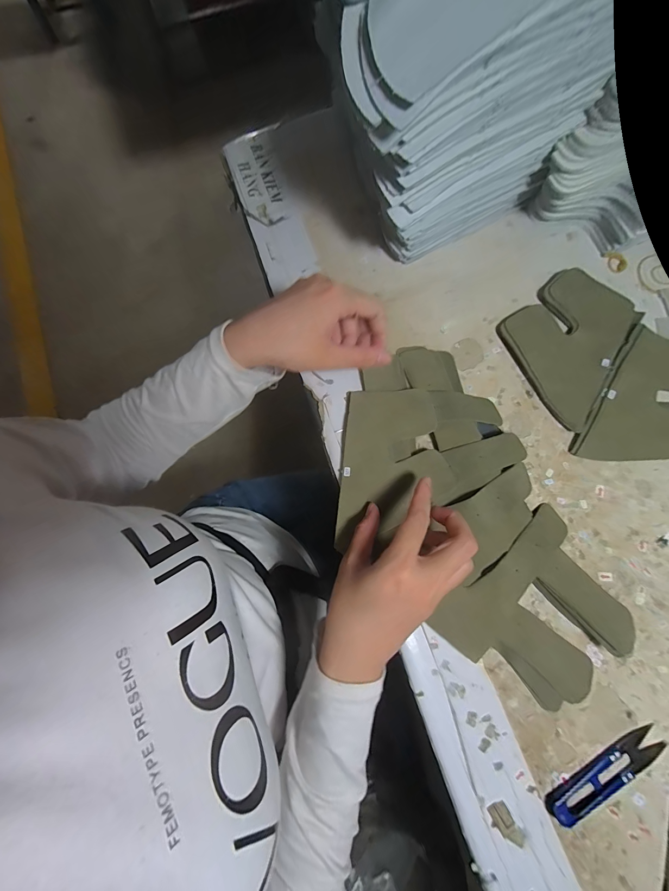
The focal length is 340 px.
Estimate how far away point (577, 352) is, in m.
0.325
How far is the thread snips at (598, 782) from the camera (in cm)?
26.1
